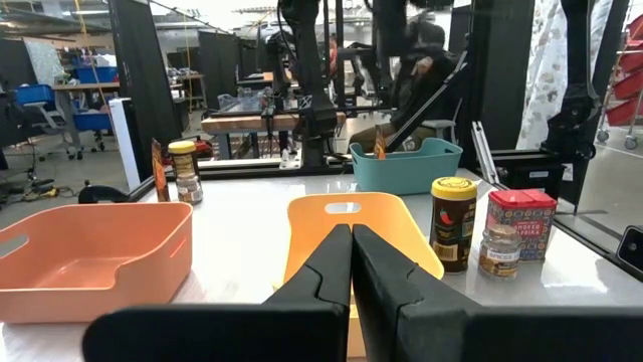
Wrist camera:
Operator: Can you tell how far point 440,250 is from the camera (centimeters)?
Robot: 38.8 cm
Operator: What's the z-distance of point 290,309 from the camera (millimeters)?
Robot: 34 mm
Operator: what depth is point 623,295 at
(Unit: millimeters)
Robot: 346 mm
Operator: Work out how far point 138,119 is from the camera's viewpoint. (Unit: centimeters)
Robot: 270.0 cm
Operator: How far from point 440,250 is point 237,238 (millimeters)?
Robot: 291 mm
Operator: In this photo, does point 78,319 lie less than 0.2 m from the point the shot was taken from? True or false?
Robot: false
